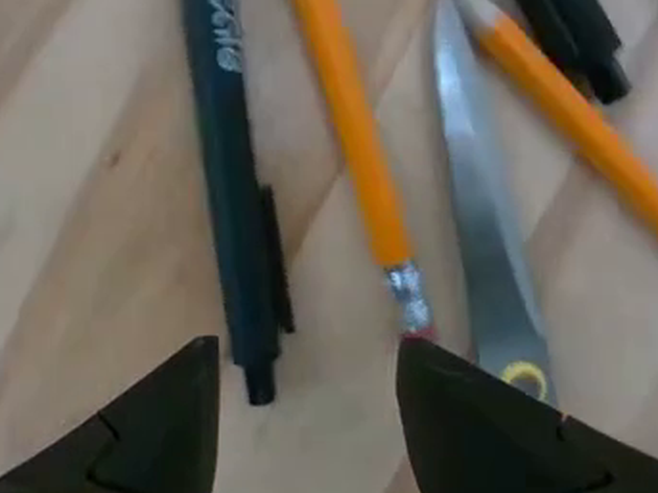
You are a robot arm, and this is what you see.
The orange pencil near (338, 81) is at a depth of 128 mm.
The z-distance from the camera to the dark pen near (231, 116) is 121 mm.
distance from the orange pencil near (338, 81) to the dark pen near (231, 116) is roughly 23 mm
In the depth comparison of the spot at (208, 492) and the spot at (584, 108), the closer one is the spot at (208, 492).
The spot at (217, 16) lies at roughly 118 mm from the camera.
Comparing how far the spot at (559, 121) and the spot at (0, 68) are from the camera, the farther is the spot at (559, 121).
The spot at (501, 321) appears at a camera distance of 142 mm.
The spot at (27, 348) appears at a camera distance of 124 mm.
